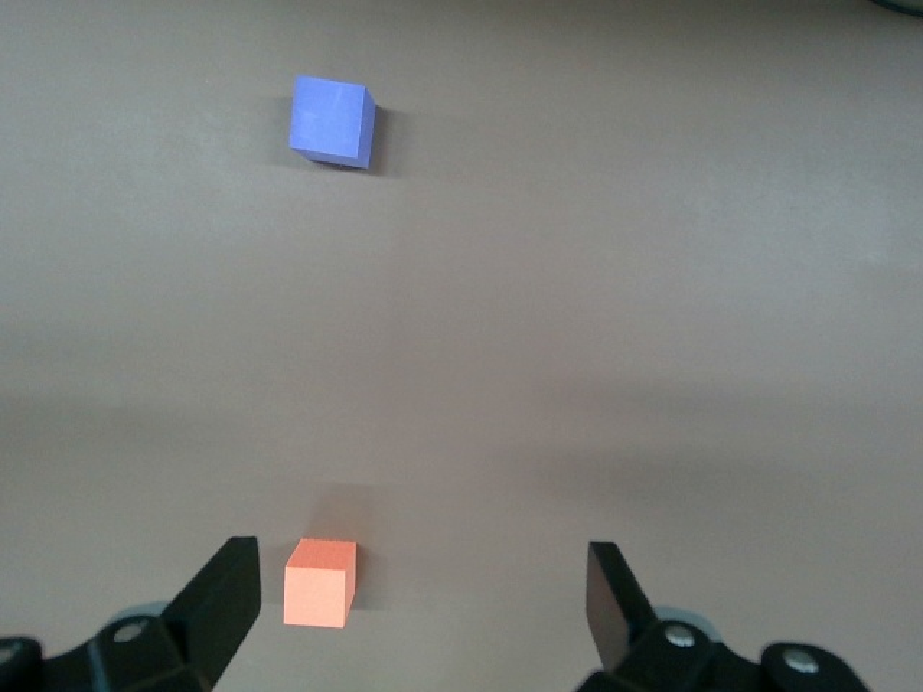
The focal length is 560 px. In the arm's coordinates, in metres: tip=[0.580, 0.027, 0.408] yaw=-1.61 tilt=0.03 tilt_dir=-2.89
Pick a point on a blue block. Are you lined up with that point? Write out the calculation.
Blue block: pixel (332, 111)
Where the gripper would land: (447, 350)
Offset right in the picture ≈ -0.095 m
Offset up in the picture ≈ 0.215 m
Picture right, in the arm's axes = (cos(yaw), sin(yaw)) = (cos(-1.61), sin(-1.61)) = (-0.039, -0.999)
Picture up, in the arm's axes = (-sin(yaw), cos(yaw)) = (0.999, -0.039)
Move = offset right × picture right + offset up × picture up = -0.095 × (-0.039, -0.999) + 0.215 × (0.999, -0.039) = (0.218, 0.087) m
Goal = tip + move = (0.580, 0.027) + (0.218, 0.087) = (0.798, 0.114) m
Distance to move = √(0.218² + 0.087²) = 0.235 m
Lined up (within 0.02 m)? 0.235 ≥ 0.02, so no
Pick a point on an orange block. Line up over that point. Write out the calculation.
Orange block: pixel (322, 565)
Where the gripper would land: (447, 350)
Offset right in the picture ≈ -0.128 m
Offset up in the picture ≈ -0.209 m
Picture right, in the arm's axes = (cos(yaw), sin(yaw)) = (cos(-1.61), sin(-1.61)) = (-0.039, -0.999)
Picture up, in the arm's axes = (-sin(yaw), cos(yaw)) = (0.999, -0.039)
Move = offset right × picture right + offset up × picture up = -0.128 × (-0.039, -0.999) + (-0.209) × (0.999, -0.039) = (-0.204, 0.136) m
Goal = tip + move = (0.580, 0.027) + (-0.204, 0.136) = (0.376, 0.163) m
Distance to move = √((-0.204)² + 0.136²) = 0.245 m
Lined up to begin with (within 0.02 m)? 0.245 ≥ 0.02, so no
